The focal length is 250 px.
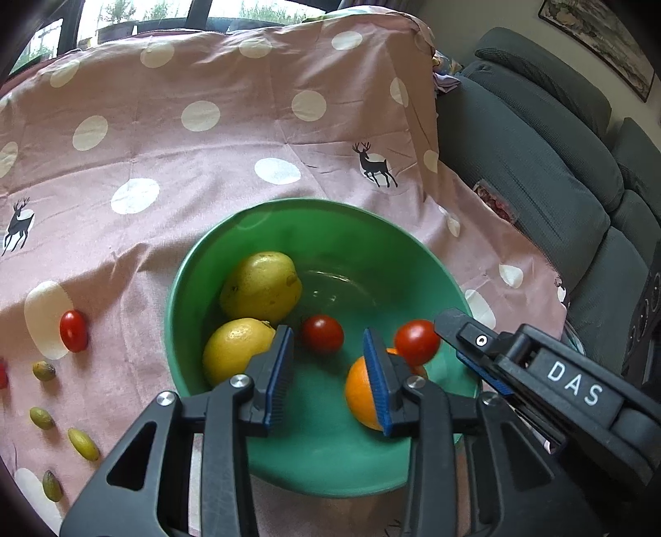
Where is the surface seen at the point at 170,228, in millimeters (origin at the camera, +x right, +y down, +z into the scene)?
(-158, -41, 210)

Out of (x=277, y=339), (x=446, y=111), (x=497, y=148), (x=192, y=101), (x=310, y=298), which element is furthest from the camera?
(x=446, y=111)

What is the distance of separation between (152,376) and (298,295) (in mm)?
118

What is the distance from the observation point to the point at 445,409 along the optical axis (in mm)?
61

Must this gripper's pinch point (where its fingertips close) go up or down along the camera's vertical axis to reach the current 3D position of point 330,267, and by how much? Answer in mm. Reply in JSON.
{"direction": "up", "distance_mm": 38}

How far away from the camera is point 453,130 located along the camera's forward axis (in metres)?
0.516

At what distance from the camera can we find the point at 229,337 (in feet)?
0.441

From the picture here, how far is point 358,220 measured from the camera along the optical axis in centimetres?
20.9

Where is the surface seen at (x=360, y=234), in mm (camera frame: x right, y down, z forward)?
(25, -31, 216)

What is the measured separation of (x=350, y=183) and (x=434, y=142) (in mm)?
289

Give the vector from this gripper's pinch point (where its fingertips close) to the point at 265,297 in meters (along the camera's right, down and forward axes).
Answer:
(-0.043, -0.017, 0.031)

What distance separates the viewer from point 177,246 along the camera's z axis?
7.02 inches

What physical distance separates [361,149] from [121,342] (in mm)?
459

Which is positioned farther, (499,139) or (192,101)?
(499,139)

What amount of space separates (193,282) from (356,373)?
119 millimetres

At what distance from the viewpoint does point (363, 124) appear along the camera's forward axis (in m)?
0.420

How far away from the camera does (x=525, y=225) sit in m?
0.441

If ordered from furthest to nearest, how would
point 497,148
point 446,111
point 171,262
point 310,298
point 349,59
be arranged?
point 446,111, point 497,148, point 349,59, point 310,298, point 171,262

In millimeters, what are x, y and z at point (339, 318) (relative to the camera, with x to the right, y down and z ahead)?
(7, 42, 218)

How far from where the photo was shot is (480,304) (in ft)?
1.058

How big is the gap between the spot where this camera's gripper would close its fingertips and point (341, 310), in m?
0.093

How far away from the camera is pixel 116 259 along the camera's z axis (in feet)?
0.485

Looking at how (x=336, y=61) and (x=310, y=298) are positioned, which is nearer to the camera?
(x=310, y=298)

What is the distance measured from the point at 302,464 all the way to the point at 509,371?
0.132 m

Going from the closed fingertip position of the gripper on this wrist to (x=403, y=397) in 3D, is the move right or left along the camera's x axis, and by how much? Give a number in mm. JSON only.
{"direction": "right", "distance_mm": 24}

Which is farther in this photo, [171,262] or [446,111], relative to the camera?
[446,111]

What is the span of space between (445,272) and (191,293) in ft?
0.603
